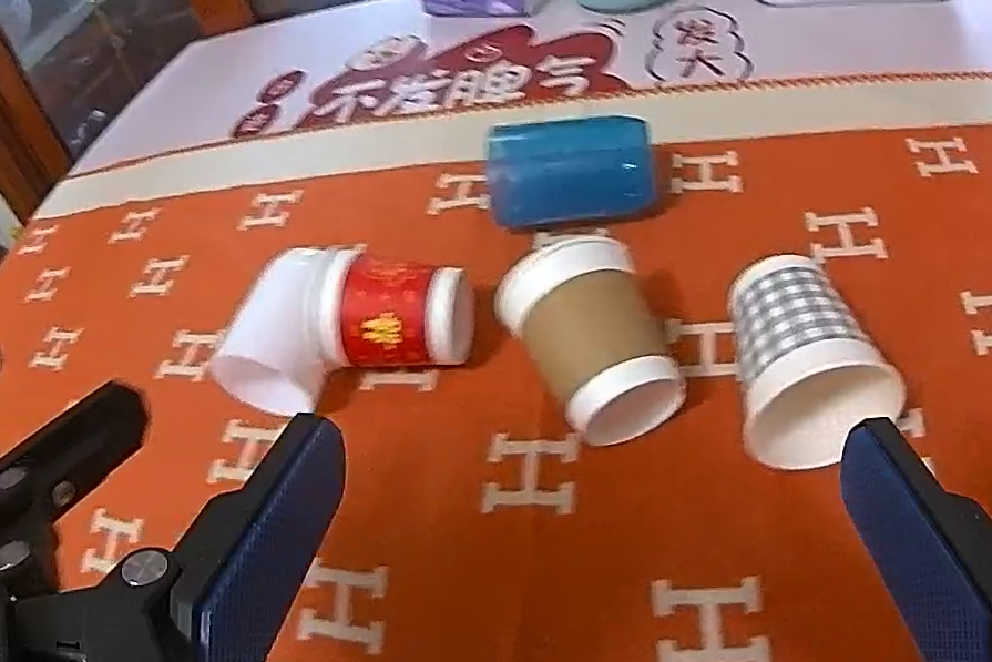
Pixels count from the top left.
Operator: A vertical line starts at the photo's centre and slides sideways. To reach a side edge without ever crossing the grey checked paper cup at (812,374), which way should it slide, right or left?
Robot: left
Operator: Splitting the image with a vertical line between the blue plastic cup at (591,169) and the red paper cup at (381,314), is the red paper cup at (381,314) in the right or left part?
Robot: left
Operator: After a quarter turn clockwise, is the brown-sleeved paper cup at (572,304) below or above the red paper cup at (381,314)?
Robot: below
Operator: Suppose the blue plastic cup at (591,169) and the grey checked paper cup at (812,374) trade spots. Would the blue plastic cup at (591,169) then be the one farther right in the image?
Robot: yes
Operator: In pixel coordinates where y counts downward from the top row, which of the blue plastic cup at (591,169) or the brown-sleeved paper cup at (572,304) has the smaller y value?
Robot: the blue plastic cup
